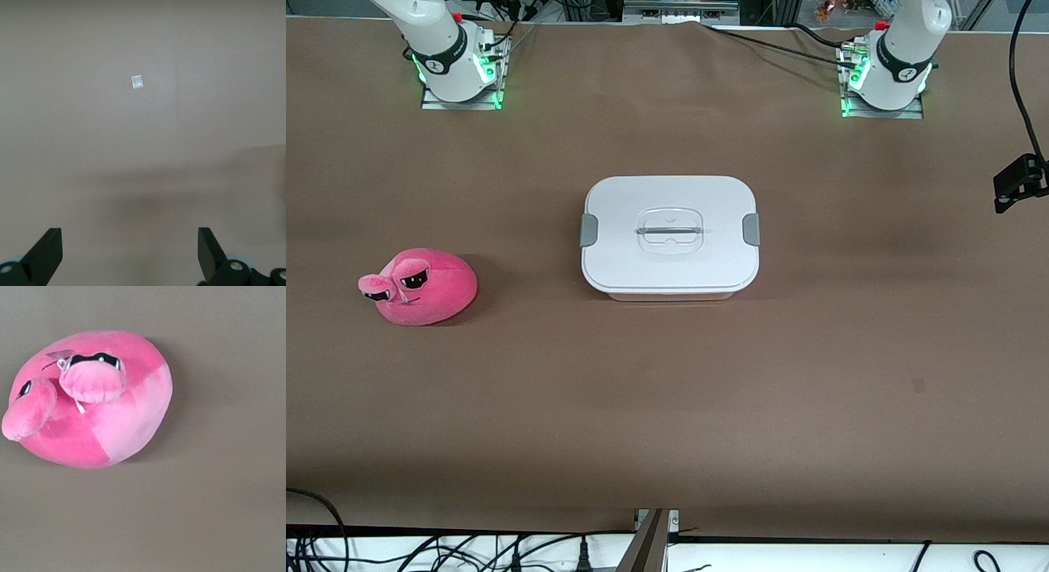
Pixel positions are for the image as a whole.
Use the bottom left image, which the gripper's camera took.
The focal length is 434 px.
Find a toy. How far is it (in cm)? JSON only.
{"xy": [96, 405], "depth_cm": 40.0}
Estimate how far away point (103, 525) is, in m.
0.608
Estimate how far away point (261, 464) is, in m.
0.573
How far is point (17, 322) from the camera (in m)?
0.533
